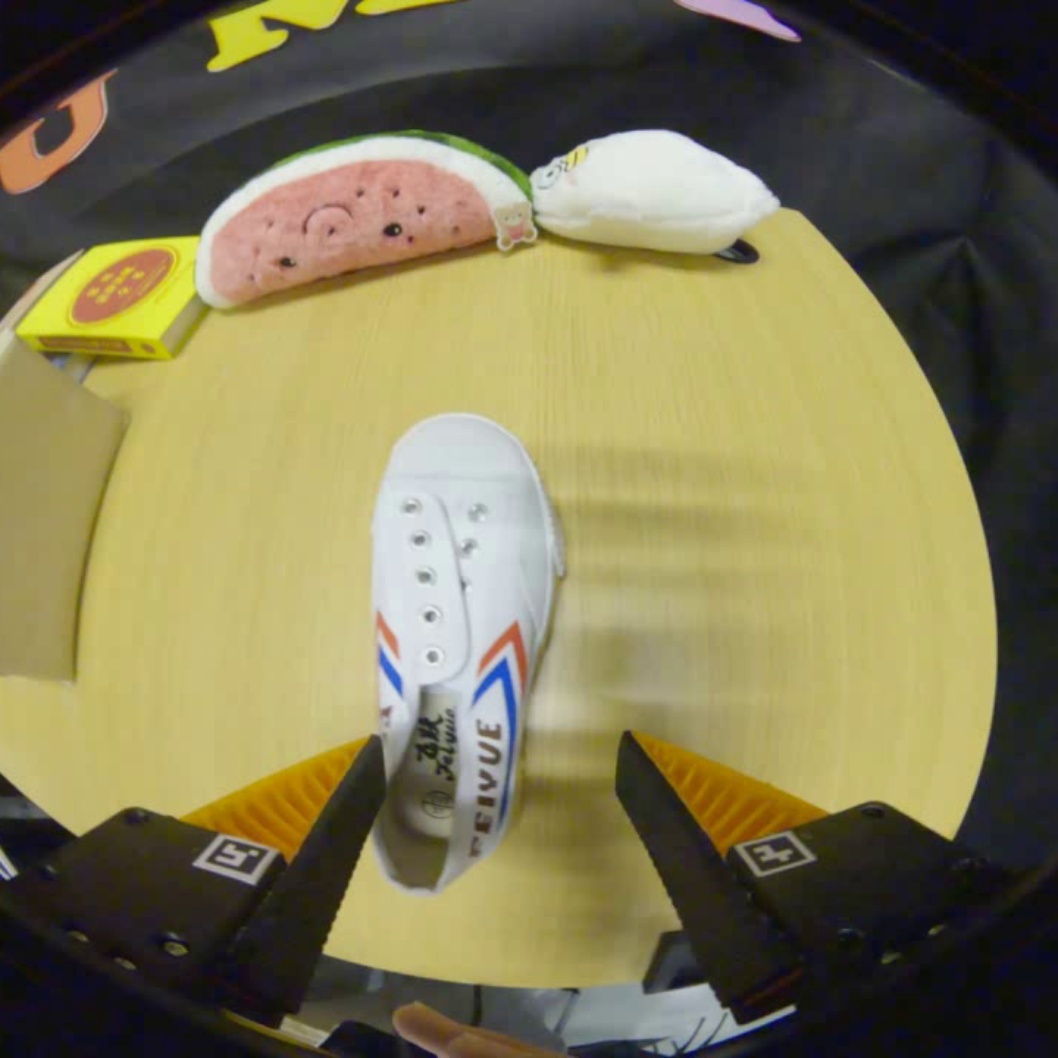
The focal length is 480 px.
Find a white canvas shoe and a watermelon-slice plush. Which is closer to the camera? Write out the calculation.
White canvas shoe: at (457, 617), depth ≈ 18.4 cm
Watermelon-slice plush: at (357, 213), depth ≈ 25.9 cm
Compare the depths: 18.4 < 25.9
Closer: white canvas shoe
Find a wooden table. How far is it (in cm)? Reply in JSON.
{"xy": [761, 559], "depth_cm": 21.7}
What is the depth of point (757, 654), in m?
0.199
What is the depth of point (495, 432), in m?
0.219
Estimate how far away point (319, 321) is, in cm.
32.1
